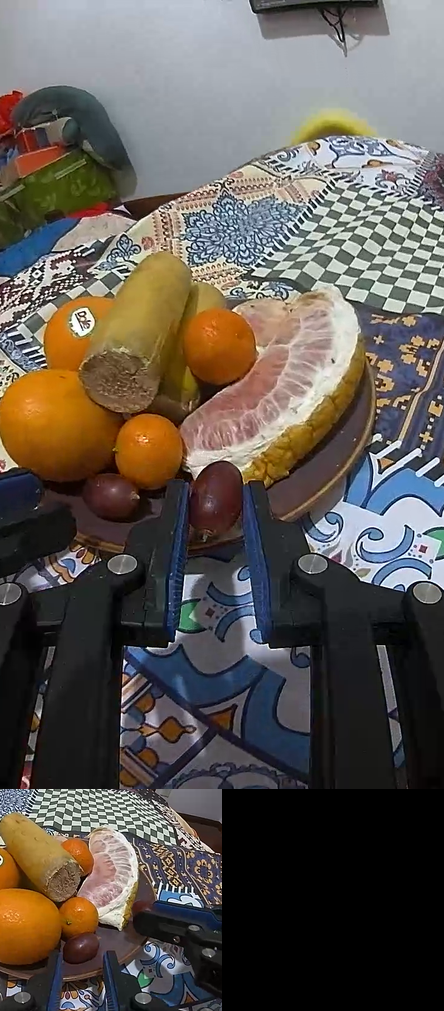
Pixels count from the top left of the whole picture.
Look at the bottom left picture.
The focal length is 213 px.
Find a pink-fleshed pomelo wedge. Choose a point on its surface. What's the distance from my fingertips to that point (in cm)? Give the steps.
Where the fingertips would meet: at (84, 959), depth ~ 13.1 cm
Pink-fleshed pomelo wedge: at (112, 874), depth ~ 19.4 cm
Ahead = object depth - fingertip depth = 19.4 - 13.1 = 6.3 cm
Right of the fingertips ~ 2.6 cm
Down from the fingertips ~ -6.1 cm
Distance = sqrt(ahead**2 + right**2 + down**2) = sqrt(6.3**2 + 2.6**2 + (-6.1)**2) = 9.1 cm
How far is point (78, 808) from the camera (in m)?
0.348
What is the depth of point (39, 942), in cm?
12.6
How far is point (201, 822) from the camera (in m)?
1.807
